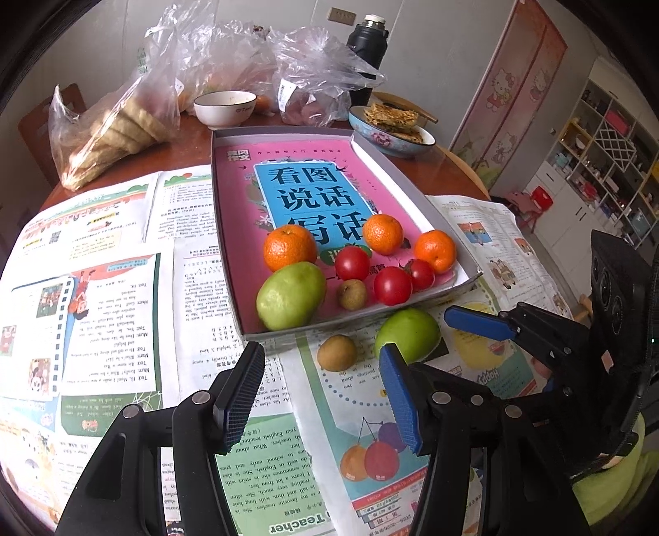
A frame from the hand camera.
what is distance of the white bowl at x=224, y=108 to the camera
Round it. From the lens, the white bowl at x=224, y=108 is about 12 inches away.
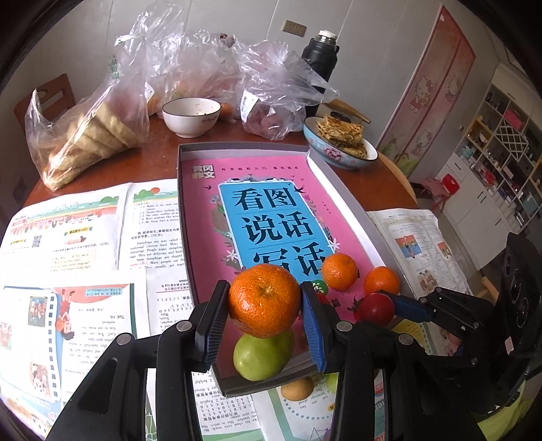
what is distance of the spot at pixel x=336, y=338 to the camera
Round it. From the lens, the spot at pixel x=336, y=338 is about 3 inches away.
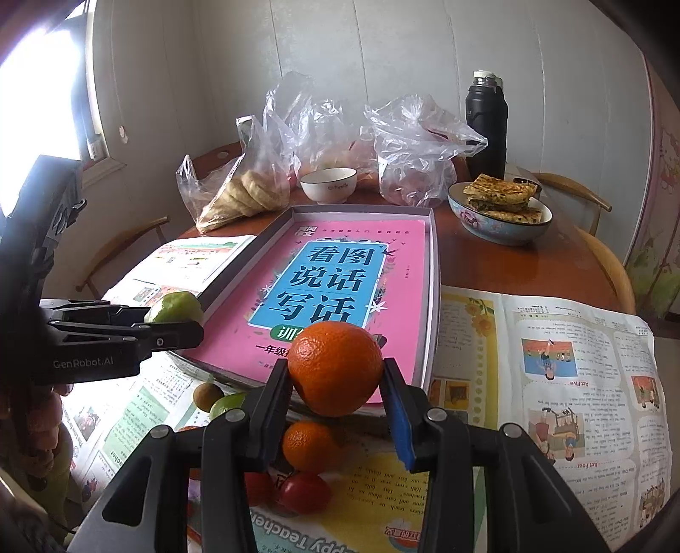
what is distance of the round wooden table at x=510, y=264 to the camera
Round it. From the lens, the round wooden table at x=510, y=264 is about 11 inches away.
